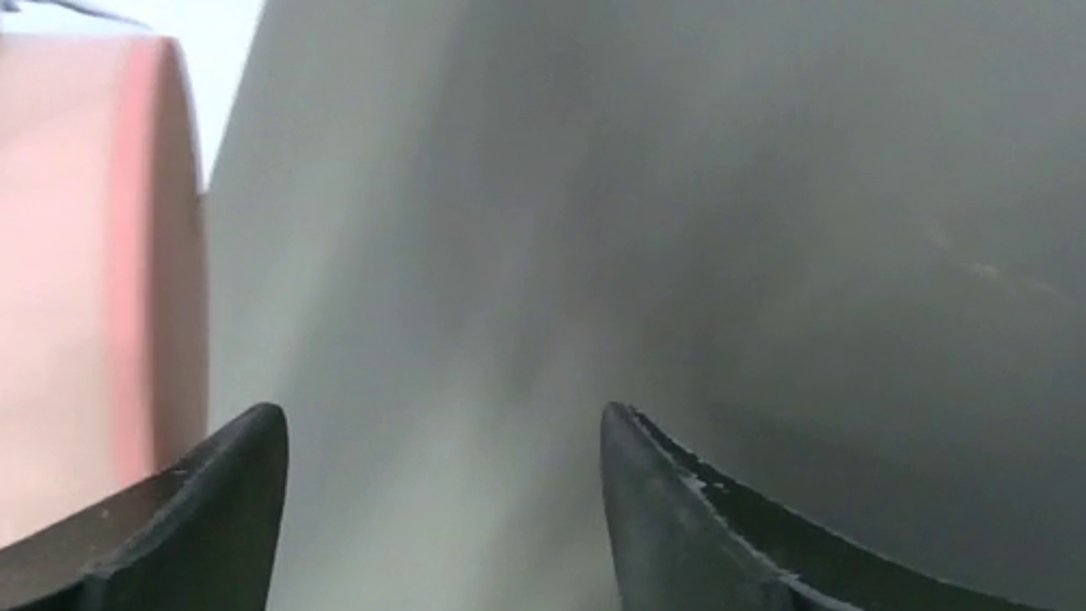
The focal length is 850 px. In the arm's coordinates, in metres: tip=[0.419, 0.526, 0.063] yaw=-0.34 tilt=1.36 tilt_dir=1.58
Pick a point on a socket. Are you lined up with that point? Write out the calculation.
Socket: at (55, 290)
Going straight down, the gripper lands at: (442, 419)
Offset right in the picture ≈ 0.017 m (measured parallel to the ground, though from here the point appears left of the landing spot)
Offset up in the picture ≈ 0.007 m
Picture right, in the arm's axes = (cos(yaw), sin(yaw)) = (cos(-0.34), sin(-0.34)) = (0.943, -0.333)
Picture up, in the arm's axes = (-sin(yaw), cos(yaw)) = (0.333, 0.943)
Move = offset right × picture right + offset up × picture up = 0.017 × (0.943, -0.333) + 0.007 × (0.333, 0.943) = (0.018, 0.001) m
Target = tip + move = (0.419, 0.526) + (0.018, 0.001) = (0.437, 0.527) m
Length of the move = √(0.018² + 0.001²) = 0.018 m
Lined up (within 0.02 m)? 0.018 < 0.02, so yes
